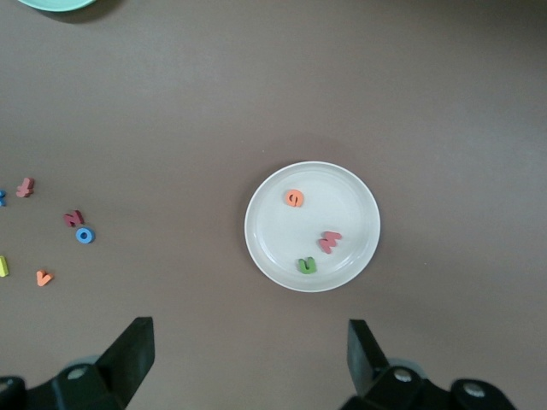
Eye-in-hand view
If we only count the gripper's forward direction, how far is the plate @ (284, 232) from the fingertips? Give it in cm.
34.1cm.

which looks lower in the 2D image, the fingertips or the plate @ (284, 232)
The fingertips are lower in the 2D image.

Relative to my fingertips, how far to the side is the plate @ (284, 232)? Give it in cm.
About 2.7cm to the right, I think.

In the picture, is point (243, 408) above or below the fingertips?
Point (243, 408) appears below the fingertips in the picture.

